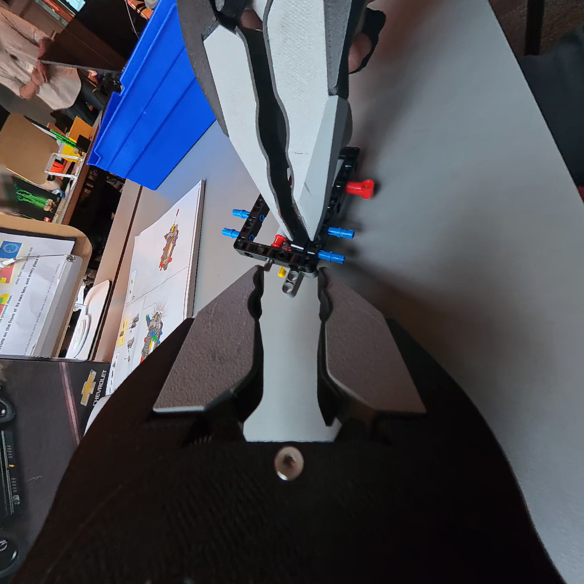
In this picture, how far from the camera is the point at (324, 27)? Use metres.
0.088 metres

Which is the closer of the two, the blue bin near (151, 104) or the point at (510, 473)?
the point at (510, 473)

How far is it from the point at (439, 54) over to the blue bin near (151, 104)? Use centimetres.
35.8 centimetres

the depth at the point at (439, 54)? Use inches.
6.2 inches

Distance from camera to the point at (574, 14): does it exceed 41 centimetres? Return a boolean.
true

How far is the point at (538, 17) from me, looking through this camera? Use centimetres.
58.1 centimetres

